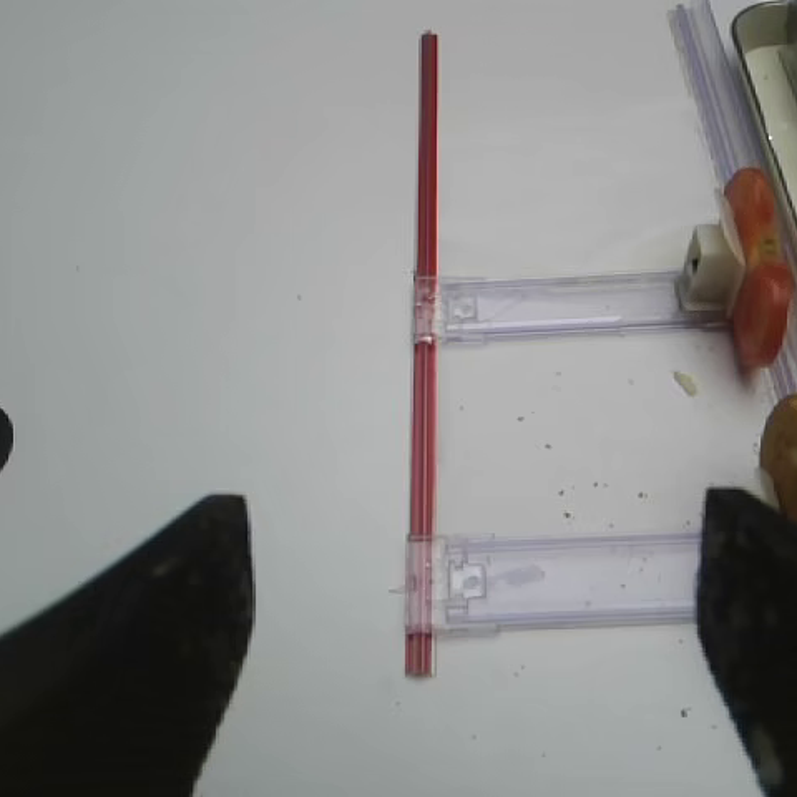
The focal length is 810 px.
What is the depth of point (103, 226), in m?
0.458
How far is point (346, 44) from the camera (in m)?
0.537
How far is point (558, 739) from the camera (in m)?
0.301
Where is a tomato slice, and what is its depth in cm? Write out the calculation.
Pixel: (764, 298)
Opposite edges: (749, 370), (770, 262)
Size in pixels = √((770 - 749)² + (370 - 262)²) = 110 px
Real size ≈ 4.9 cm
Depth = focal length · real size / size in pixels = 810 · 4.9 / 110 = 36.1 cm
